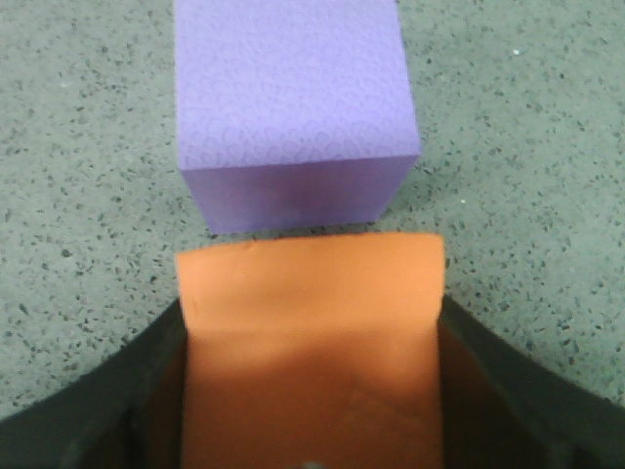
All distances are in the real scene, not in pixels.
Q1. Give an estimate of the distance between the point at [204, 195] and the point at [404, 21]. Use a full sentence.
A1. The distance from the point at [204, 195] to the point at [404, 21] is 12.6 centimetres.

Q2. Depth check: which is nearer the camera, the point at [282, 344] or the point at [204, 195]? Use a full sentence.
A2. Of the point at [282, 344] and the point at [204, 195], the camera is closer to the point at [282, 344].

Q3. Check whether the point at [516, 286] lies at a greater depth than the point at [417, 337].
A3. yes

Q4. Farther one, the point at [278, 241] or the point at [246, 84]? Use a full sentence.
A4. Ranking the point at [278, 241] and the point at [246, 84] by depth, the farther comes out as the point at [246, 84].

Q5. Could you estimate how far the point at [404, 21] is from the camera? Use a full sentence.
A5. Looking through the camera, the point at [404, 21] is about 20.4 centimetres away.

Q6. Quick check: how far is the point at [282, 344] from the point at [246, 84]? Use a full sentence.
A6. The segment joining the point at [282, 344] and the point at [246, 84] has a length of 6.6 centimetres.

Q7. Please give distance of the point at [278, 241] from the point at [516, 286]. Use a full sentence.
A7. distance from the point at [278, 241] to the point at [516, 286] is roughly 10.9 centimetres

